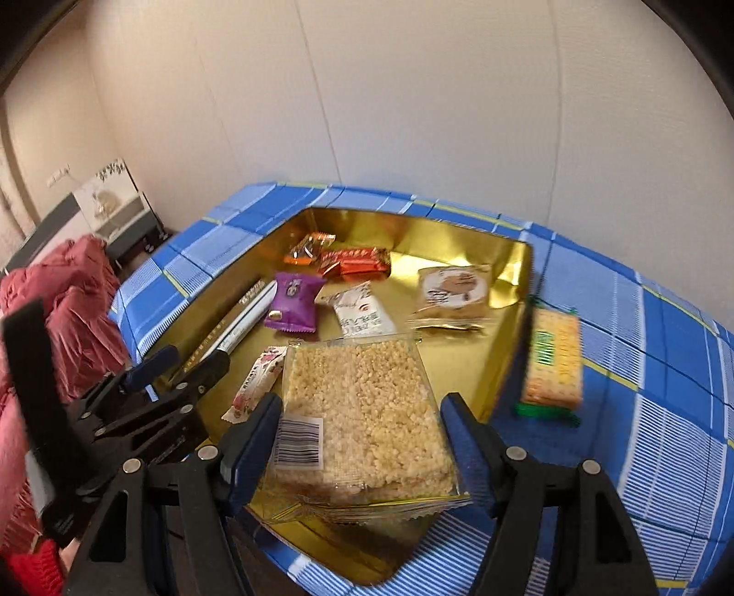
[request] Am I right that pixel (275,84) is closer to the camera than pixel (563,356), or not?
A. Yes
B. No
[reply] B
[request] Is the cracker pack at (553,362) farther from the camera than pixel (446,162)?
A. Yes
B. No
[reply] B
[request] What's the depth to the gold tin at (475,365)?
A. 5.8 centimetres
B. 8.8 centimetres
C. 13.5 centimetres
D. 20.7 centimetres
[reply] D
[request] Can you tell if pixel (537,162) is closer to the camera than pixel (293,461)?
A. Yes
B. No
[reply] B
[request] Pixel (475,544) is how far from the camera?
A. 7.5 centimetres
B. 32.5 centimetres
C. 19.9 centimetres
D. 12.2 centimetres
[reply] D
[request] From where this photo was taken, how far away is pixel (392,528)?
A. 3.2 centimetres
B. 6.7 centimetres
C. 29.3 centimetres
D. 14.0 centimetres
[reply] D
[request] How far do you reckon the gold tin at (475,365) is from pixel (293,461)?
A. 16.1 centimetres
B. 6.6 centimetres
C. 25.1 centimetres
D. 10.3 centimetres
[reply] A
